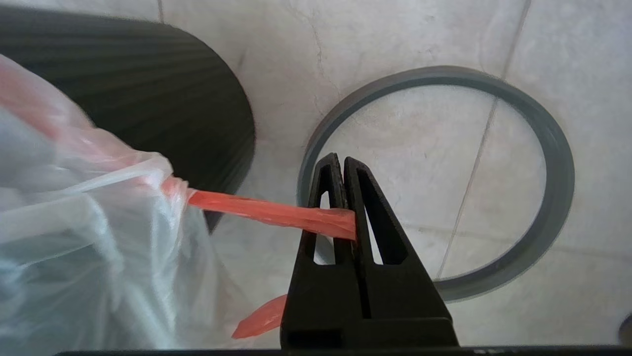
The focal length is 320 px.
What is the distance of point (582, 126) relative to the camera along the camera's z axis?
281 millimetres

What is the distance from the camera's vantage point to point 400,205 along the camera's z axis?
1.128ft

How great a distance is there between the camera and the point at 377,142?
1.028 ft

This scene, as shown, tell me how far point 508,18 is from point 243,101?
236 mm

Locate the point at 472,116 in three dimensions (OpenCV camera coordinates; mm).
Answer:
(140, -57, 289)

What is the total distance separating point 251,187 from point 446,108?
0.724 feet

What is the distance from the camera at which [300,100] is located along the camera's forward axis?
30.4 centimetres

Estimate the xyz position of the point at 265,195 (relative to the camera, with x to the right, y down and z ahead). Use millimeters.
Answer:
(-60, 18, 365)

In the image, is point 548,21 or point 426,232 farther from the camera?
point 426,232

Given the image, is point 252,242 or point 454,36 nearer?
point 454,36

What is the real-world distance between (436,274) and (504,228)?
0.094 m

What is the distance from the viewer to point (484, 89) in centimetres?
27.6

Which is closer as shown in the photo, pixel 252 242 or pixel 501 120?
pixel 501 120

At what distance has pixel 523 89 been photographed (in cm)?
27.2

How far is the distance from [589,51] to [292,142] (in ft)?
0.865

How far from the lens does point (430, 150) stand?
0.310m

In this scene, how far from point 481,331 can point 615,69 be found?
32.9 cm

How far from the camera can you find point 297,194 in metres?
0.355

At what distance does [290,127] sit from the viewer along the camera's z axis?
0.320m

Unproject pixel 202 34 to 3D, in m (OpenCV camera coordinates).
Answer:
(-0.107, -0.133, 0.289)

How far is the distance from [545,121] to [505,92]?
0.046 m
